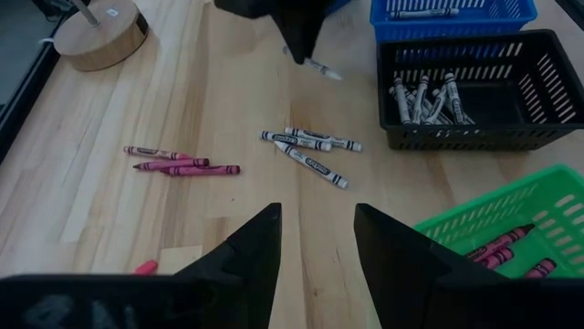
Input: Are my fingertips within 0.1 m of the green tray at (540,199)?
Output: nope
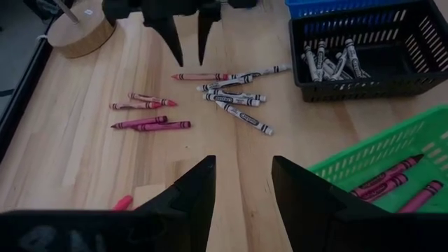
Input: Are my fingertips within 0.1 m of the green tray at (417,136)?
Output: nope
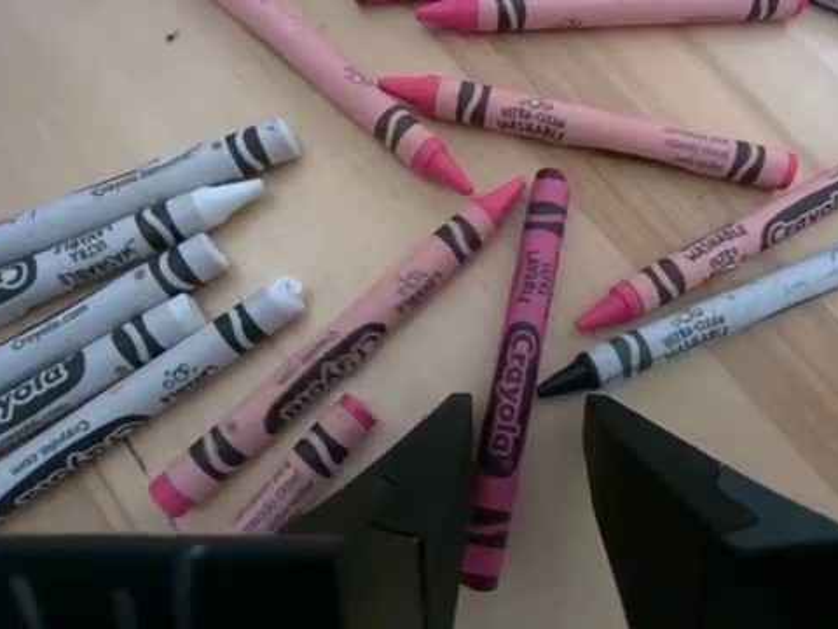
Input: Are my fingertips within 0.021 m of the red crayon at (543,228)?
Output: nope
